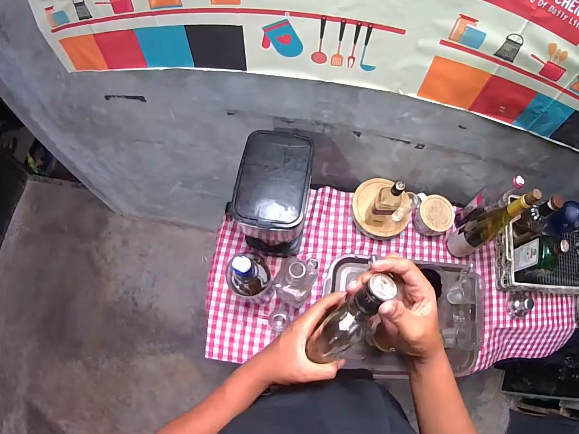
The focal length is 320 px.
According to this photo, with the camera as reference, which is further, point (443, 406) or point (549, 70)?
point (549, 70)

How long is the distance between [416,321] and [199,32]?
1.769ft

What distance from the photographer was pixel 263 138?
61.8 cm

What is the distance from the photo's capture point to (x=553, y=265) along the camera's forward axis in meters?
0.564

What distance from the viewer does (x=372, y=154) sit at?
740mm

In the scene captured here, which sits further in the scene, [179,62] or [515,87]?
[179,62]

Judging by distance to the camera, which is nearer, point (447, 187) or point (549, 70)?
point (549, 70)

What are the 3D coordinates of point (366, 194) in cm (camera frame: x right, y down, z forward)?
(19.6, -5.8, 80.9)

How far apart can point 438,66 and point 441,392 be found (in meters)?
0.486

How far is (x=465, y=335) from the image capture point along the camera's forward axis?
713mm

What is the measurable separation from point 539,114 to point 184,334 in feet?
4.783

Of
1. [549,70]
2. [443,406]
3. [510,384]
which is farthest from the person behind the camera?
[510,384]

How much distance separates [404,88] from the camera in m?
0.516

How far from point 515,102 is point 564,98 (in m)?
0.105

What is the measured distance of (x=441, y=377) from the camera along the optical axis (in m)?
0.321

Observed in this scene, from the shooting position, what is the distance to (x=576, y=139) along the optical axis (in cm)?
46.9

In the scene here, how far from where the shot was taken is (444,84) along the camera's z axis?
482mm

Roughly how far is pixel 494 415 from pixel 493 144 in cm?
146.3

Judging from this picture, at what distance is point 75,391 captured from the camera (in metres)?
1.229

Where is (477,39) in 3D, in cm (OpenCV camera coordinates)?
(27.7, -27.2, 37.2)

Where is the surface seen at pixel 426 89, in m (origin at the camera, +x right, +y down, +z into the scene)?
(0.239, -0.229, 0.505)

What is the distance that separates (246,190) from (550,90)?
59.5 cm

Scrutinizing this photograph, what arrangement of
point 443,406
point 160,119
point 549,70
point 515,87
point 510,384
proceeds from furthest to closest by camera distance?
point 510,384
point 160,119
point 515,87
point 549,70
point 443,406
